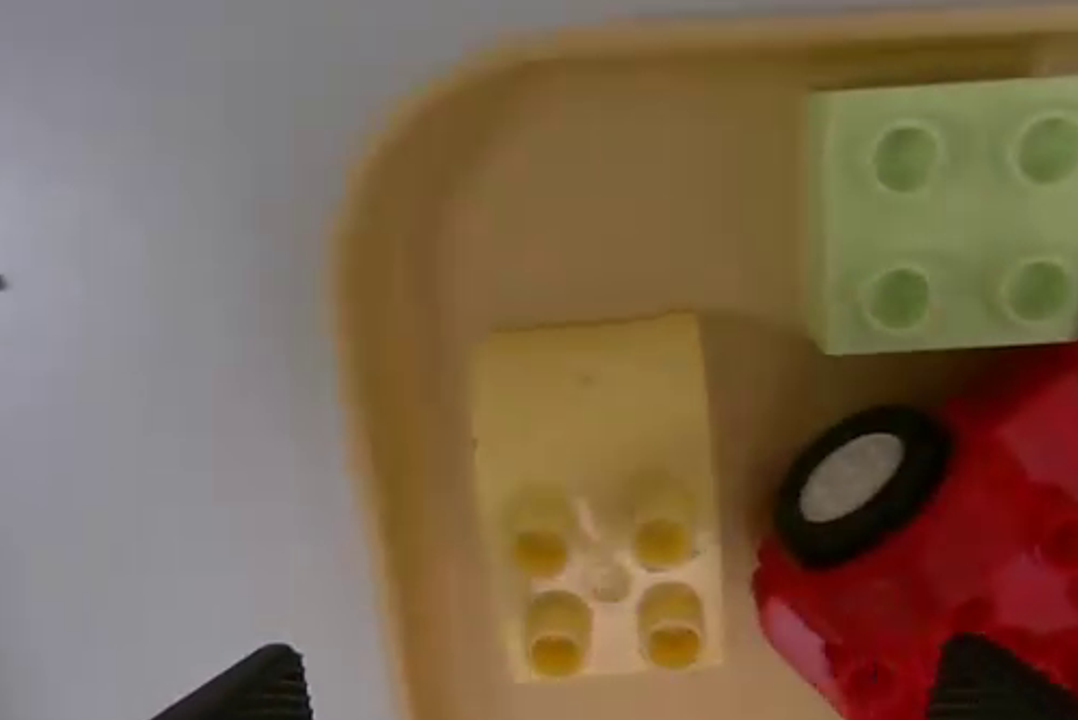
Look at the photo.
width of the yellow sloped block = 3.2 centimeters
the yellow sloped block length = 4.9 centimeters
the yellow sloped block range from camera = 11.1 centimeters
